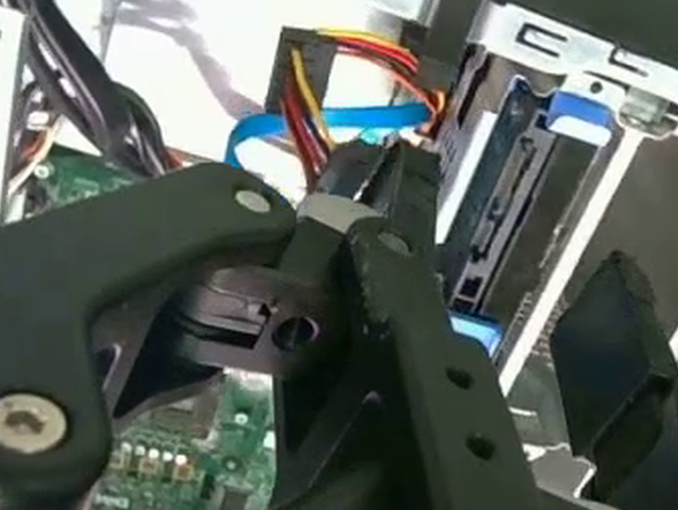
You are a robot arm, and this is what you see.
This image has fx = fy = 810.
From the viewpoint of this photo, the point at (335, 13) is 36 cm away.
Measured in 3D, the distance from the point at (577, 131) to the point at (98, 474) is 17 cm.
The depth of the point at (329, 226) is 12 cm.
Relative to the camera, the point at (672, 204) is deeper than the point at (451, 307) by 5 cm.
